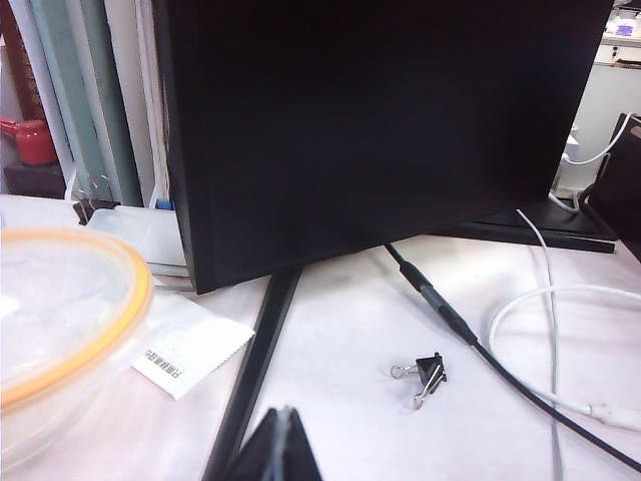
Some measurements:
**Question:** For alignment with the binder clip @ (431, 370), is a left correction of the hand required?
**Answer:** No

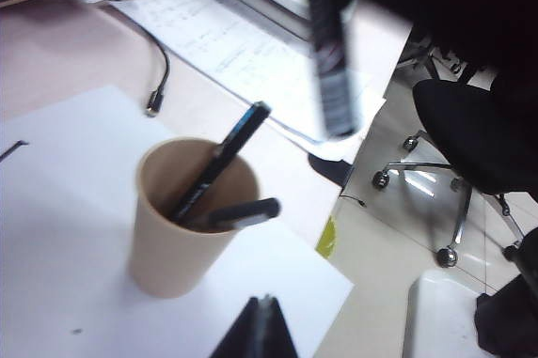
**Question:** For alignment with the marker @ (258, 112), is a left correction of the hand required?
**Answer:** Yes

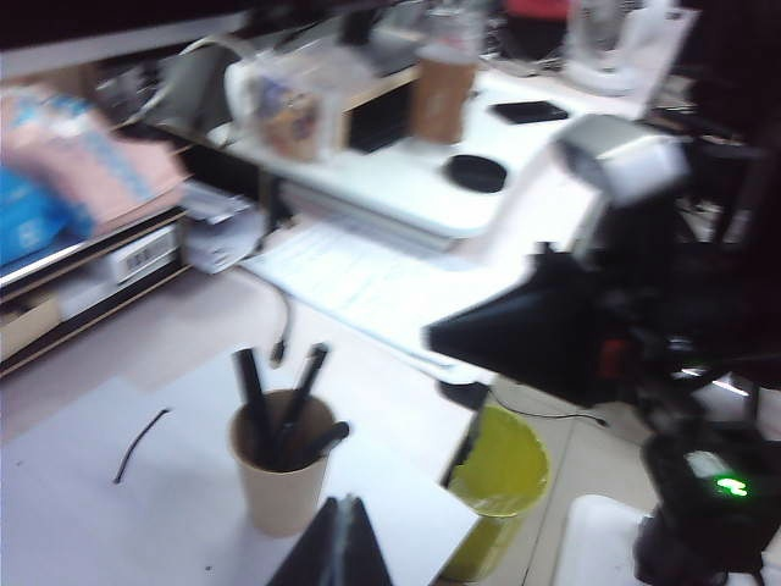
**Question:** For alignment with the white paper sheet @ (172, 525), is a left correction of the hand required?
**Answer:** Yes

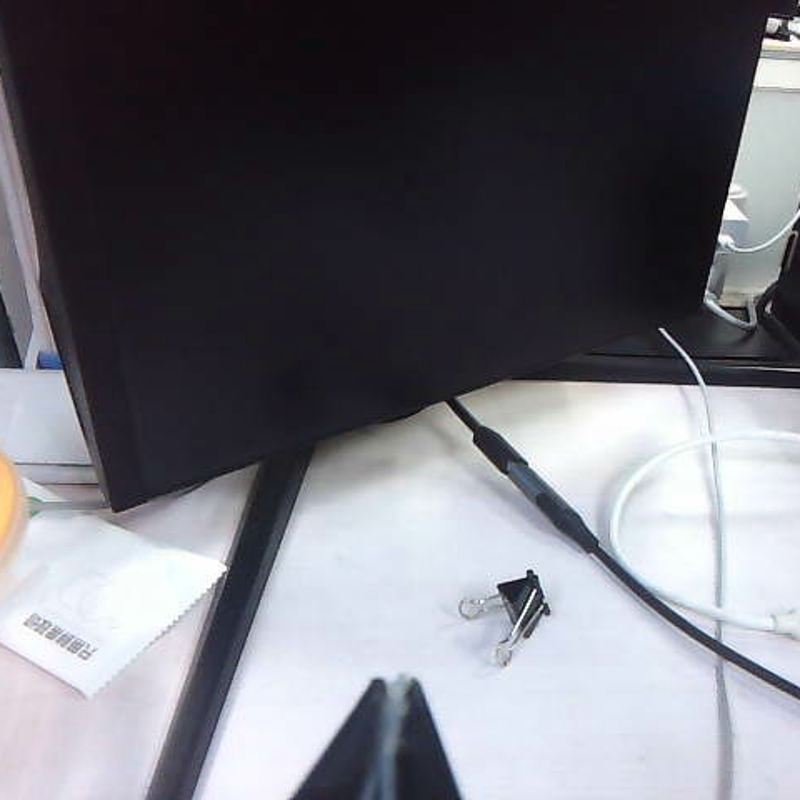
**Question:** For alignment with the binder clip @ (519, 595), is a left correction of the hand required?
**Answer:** No

